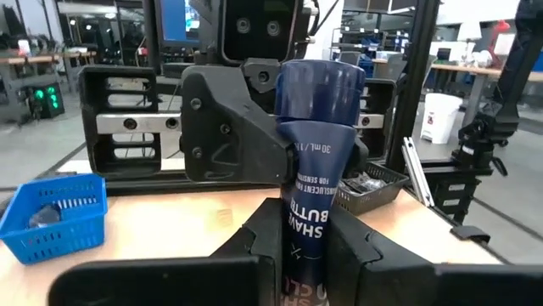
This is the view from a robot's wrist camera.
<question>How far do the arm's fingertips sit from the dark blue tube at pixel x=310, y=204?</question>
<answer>approx. 0.9 inches</answer>
